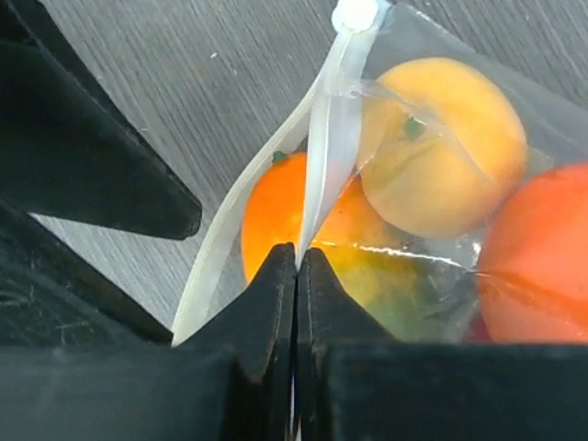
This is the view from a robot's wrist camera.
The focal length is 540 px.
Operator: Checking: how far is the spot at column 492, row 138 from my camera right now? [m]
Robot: About 0.186 m
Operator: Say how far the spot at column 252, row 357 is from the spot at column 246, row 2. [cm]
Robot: About 21.6 cm
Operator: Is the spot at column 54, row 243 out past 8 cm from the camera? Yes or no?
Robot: Yes
